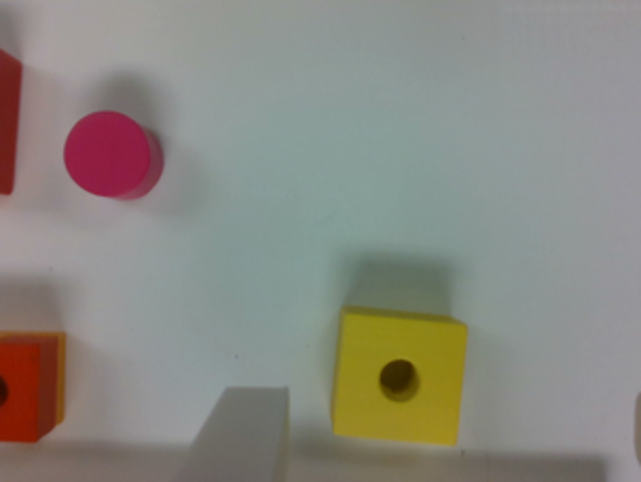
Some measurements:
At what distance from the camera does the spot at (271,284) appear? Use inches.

Maybe 10.8 inches.

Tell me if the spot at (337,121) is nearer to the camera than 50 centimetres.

Yep

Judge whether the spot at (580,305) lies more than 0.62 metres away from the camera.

Nope

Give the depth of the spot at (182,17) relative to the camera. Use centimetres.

It's about 27.9 centimetres away.

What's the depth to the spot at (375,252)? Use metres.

The depth is 0.275 metres.

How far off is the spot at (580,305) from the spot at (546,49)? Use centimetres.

The distance is about 11.0 centimetres.

